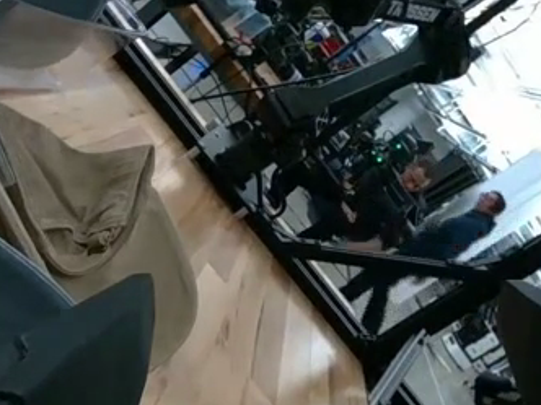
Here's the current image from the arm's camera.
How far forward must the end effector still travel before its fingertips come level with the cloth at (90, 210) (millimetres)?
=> roughly 277 millimetres
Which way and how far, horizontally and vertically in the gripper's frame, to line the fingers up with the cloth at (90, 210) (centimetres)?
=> left 16.9 centimetres; down 7.6 centimetres
